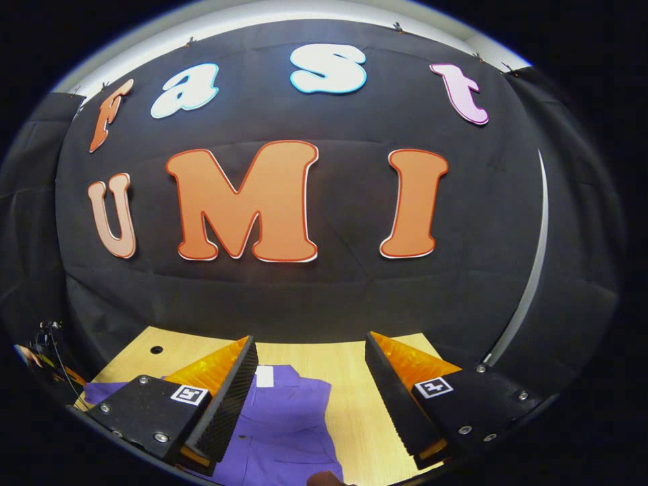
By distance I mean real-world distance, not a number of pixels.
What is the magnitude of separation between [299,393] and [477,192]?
77.1 cm

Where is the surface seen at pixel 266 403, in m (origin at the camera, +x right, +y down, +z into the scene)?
(-0.126, 0.439, 0.369)

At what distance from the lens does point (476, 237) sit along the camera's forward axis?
533 mm

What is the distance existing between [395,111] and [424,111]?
8.6cm

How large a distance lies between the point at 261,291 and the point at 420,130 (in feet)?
1.994

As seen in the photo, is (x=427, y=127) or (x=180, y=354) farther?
(x=180, y=354)

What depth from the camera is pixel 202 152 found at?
38.1 cm

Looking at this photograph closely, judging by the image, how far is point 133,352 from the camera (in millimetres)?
429

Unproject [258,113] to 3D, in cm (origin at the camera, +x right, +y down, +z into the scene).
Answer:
(-13.2, -32.1, 37.3)

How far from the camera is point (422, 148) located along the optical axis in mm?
428

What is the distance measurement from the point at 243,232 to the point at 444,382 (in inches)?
18.29

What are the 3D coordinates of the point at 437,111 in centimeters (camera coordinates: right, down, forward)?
(29.9, -37.5, 39.3)

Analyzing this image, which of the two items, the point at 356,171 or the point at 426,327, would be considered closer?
the point at 356,171

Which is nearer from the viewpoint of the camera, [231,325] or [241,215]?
[241,215]

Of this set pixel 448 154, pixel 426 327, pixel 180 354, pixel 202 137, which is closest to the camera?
pixel 202 137

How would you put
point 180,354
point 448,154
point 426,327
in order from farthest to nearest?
point 426,327
point 180,354
point 448,154

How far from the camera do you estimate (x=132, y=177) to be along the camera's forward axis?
375 mm

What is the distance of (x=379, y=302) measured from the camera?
58.7cm

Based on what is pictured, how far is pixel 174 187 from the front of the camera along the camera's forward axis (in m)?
0.401

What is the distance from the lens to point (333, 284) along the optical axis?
54.3 cm

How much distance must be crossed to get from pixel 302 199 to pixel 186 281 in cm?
40.8

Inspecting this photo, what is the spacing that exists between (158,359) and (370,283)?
0.730 metres

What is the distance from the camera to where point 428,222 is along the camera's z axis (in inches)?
19.62
